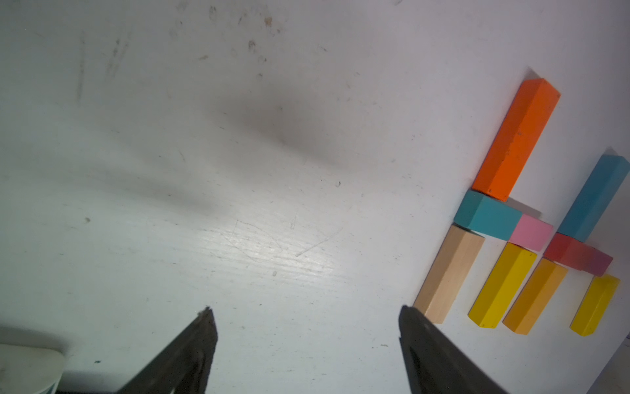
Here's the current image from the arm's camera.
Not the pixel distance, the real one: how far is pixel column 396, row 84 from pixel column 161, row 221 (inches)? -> approx 6.5in
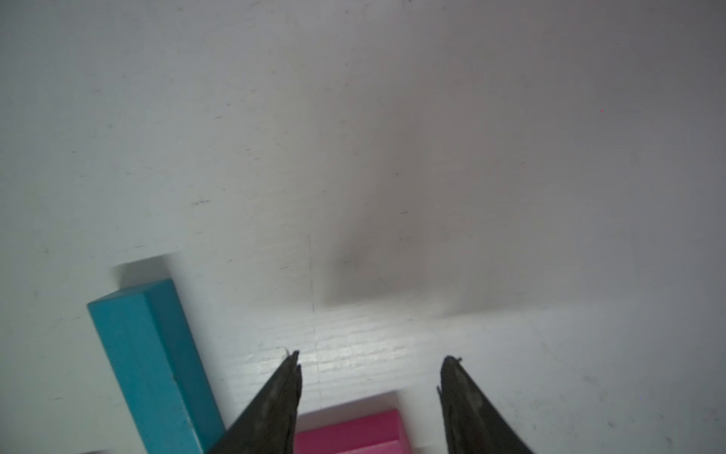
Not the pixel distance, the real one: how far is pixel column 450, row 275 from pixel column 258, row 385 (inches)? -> approx 4.1in
